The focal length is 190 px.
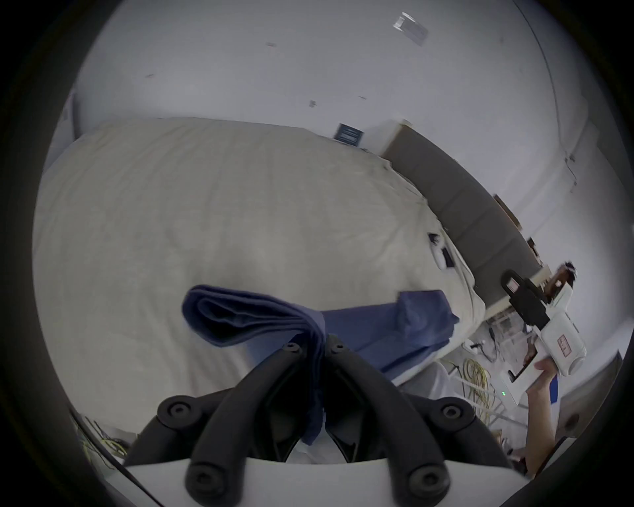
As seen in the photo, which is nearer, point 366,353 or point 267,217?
point 366,353

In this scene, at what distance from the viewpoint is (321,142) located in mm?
882

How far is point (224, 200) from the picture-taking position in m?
0.391

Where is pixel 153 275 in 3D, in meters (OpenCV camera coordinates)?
(-0.279, 0.036, 0.236)

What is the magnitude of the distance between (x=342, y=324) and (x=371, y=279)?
15.0 centimetres

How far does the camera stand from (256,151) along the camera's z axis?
583mm

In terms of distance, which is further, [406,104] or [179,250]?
[406,104]

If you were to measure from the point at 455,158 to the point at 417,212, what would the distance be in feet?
4.174

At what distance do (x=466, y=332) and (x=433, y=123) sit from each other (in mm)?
1423

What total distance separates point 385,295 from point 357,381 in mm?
382

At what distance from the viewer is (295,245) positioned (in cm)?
39.9

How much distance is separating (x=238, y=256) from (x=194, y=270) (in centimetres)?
8.6

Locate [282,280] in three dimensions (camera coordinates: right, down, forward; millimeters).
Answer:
(-66, 48, 340)

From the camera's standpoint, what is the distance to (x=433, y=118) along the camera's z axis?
0.979m

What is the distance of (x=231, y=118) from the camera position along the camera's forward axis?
0.797m

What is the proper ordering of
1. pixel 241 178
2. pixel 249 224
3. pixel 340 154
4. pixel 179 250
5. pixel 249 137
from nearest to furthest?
1. pixel 179 250
2. pixel 249 224
3. pixel 241 178
4. pixel 249 137
5. pixel 340 154

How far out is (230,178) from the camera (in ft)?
1.459

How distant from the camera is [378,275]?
1.455ft

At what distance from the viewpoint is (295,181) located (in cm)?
54.4

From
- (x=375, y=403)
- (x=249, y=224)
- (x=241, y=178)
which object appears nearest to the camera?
(x=375, y=403)

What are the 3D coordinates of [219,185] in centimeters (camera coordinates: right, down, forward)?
(-24.9, -17.6, 41.4)

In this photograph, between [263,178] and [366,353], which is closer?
[366,353]

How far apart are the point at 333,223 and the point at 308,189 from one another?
0.139 metres
